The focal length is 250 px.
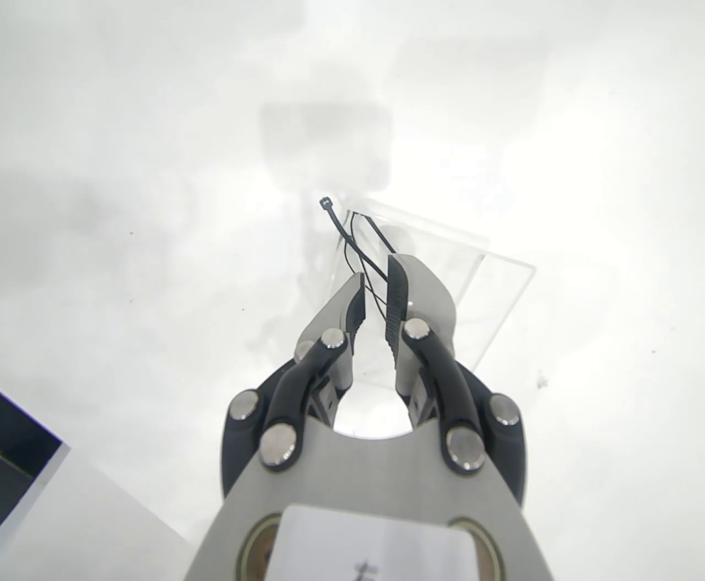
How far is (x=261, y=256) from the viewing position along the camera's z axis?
0.506ft

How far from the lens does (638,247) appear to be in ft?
0.497

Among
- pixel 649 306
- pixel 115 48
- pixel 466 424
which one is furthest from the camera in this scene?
pixel 649 306

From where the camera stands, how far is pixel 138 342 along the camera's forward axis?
17.9 centimetres

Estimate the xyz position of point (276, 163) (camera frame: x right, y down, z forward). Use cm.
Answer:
(-5.4, -6.0, 13.4)

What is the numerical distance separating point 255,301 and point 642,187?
244mm

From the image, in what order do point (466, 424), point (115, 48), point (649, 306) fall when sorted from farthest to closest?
point (649, 306) → point (115, 48) → point (466, 424)

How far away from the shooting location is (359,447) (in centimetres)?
6.1

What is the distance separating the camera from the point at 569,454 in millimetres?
221

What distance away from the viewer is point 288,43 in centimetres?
11.6

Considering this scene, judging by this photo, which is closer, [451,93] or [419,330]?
[419,330]

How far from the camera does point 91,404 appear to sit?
201 mm

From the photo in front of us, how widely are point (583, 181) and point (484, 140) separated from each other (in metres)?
0.062

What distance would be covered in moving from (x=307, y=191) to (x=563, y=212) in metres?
0.150

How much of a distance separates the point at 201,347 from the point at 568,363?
273 mm

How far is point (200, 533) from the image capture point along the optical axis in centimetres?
27.7

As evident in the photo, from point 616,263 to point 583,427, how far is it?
0.487 feet

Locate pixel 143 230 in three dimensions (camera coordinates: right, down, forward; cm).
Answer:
(-13.9, -2.5, 14.8)

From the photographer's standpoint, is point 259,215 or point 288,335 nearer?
point 259,215

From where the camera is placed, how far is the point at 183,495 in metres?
0.248

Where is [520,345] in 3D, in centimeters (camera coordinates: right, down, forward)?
(10.7, 5.4, 17.9)

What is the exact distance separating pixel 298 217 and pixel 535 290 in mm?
160

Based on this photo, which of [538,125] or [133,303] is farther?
[133,303]
